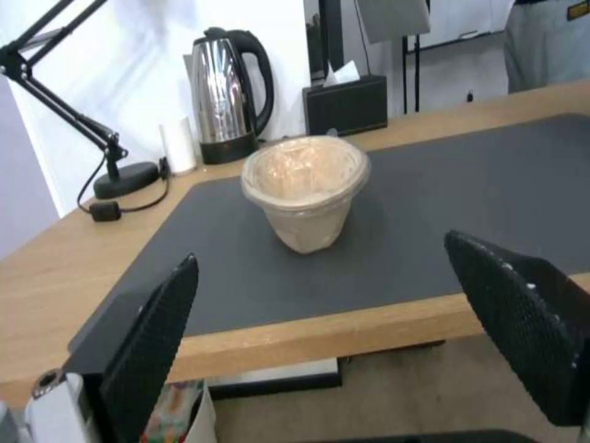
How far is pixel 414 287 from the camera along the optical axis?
246 mm

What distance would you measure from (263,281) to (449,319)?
16.1 centimetres

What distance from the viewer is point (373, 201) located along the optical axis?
39.7 cm

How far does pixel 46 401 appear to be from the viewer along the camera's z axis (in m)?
0.060

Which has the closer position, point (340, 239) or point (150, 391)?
point (150, 391)

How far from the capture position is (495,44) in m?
2.334

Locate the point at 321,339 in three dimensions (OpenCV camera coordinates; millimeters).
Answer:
(21, 63, 220)

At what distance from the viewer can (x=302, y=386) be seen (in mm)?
1156

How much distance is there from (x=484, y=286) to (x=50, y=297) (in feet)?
1.355

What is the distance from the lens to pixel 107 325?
0.261ft

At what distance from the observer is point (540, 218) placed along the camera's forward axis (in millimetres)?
296

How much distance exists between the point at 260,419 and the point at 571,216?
1.047 m

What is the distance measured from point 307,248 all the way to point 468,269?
0.702 feet

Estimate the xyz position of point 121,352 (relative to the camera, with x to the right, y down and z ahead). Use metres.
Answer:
(-0.042, 0.023, 0.073)

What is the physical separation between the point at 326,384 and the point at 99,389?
3.924ft

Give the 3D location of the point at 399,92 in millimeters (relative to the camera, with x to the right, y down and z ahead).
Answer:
(913, -848, 2532)

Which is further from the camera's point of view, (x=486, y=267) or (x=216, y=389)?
(x=216, y=389)

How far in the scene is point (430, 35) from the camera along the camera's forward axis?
7.786 ft

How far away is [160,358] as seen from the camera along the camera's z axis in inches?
3.40

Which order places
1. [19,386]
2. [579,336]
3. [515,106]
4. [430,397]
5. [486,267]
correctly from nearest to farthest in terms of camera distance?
[579,336]
[486,267]
[19,386]
[515,106]
[430,397]

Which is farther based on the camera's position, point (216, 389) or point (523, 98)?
point (216, 389)

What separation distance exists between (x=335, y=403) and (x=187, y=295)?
43.98 inches

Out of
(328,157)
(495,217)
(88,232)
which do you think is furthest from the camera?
(88,232)
